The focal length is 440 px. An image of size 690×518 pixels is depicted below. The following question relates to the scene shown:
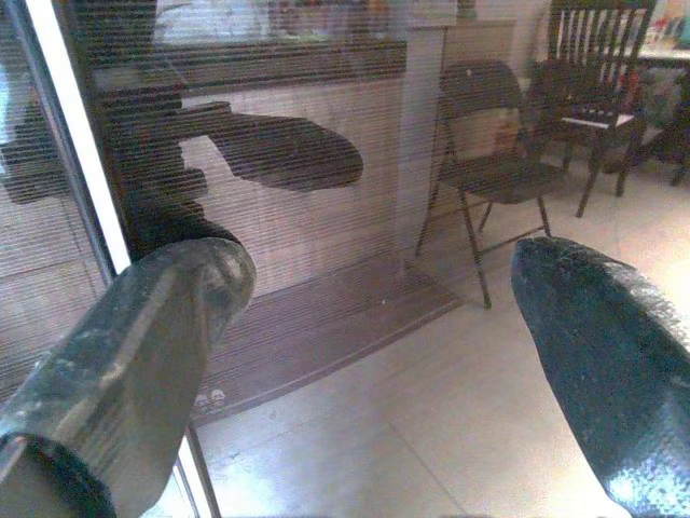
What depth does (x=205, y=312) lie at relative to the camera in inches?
3.16

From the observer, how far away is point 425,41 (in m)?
0.159

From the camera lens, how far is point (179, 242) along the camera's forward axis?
0.282ft

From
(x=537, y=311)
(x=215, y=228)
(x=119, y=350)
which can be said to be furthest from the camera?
(x=215, y=228)

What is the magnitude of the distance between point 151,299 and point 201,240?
0.93 inches

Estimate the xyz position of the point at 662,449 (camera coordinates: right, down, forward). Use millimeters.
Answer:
(42, 26, 58)

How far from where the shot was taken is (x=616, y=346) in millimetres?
64

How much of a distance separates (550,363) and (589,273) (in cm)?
1.9

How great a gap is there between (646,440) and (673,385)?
1.0 centimetres

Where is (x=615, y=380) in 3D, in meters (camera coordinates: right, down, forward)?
(0.040, 0.019, 0.064)

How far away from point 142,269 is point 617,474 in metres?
0.082

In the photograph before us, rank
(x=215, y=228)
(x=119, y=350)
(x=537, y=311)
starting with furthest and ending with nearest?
(x=215, y=228) → (x=537, y=311) → (x=119, y=350)

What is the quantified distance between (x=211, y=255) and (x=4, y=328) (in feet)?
0.305

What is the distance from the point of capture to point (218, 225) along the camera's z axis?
11.6cm

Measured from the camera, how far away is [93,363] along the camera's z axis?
56mm

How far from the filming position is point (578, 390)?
0.240ft

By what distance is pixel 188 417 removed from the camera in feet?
0.227

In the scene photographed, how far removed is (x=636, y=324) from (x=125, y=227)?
0.093 meters

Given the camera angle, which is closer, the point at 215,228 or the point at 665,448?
the point at 665,448

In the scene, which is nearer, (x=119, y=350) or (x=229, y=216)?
(x=119, y=350)

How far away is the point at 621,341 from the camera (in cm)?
6.3

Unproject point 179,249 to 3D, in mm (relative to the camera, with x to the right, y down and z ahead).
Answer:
(-31, -1, 81)
